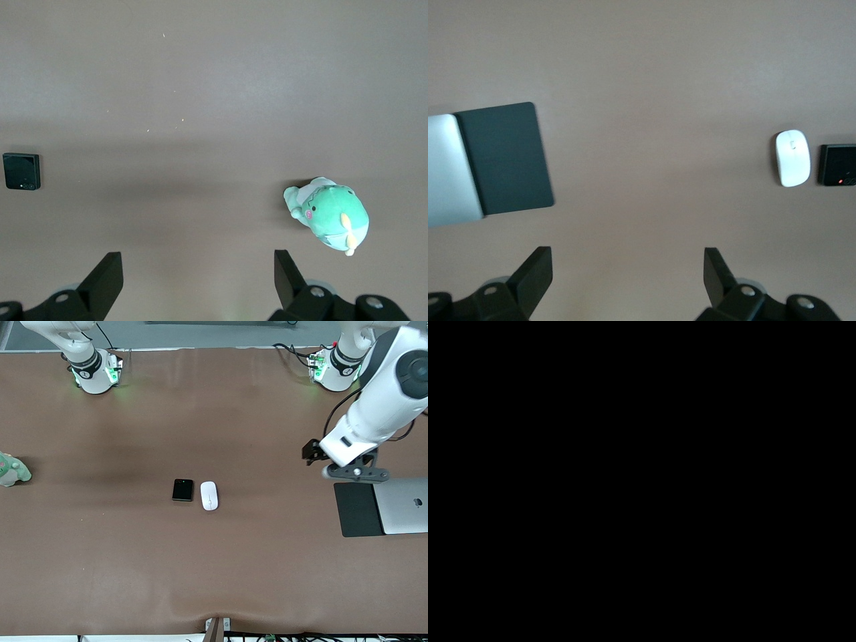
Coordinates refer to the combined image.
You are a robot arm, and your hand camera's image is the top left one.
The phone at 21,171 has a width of 78mm.
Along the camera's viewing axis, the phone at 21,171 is 587mm out.
